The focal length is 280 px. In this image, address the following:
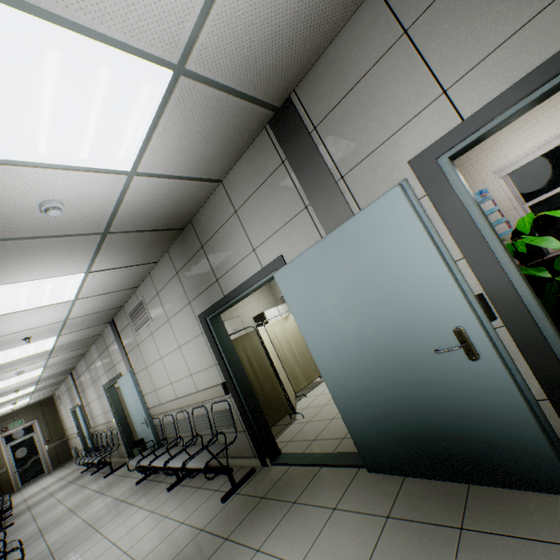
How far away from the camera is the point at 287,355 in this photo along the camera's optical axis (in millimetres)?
6004

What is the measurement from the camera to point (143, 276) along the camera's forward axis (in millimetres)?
4754

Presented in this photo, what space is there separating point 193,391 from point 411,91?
15.4 feet

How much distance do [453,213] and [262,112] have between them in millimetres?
1765

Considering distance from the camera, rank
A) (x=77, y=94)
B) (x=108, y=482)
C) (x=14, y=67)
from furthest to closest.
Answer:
1. (x=108, y=482)
2. (x=77, y=94)
3. (x=14, y=67)

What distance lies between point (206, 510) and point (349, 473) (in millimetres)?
1827

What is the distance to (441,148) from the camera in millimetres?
1788

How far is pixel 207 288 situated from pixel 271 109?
2253 mm

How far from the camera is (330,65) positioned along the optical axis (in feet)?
7.07

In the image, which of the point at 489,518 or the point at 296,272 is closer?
the point at 489,518

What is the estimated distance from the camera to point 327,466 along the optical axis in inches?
117

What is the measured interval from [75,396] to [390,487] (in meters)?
12.4

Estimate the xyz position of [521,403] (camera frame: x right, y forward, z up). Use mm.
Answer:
(1390, 1614, -714)

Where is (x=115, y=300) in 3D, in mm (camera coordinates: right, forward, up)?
(-3072, 5242, -385)

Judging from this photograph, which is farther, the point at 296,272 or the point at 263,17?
the point at 296,272

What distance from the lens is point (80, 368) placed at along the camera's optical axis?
927 centimetres

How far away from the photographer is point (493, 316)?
5.84 feet

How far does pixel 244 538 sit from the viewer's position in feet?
8.23

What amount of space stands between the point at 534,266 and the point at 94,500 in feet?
28.8

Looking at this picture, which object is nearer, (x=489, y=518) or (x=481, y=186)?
(x=489, y=518)

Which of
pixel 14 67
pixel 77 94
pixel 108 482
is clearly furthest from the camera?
pixel 108 482

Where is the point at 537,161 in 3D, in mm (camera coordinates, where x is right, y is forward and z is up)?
(4789, 5203, 2203)

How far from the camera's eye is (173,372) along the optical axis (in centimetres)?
491
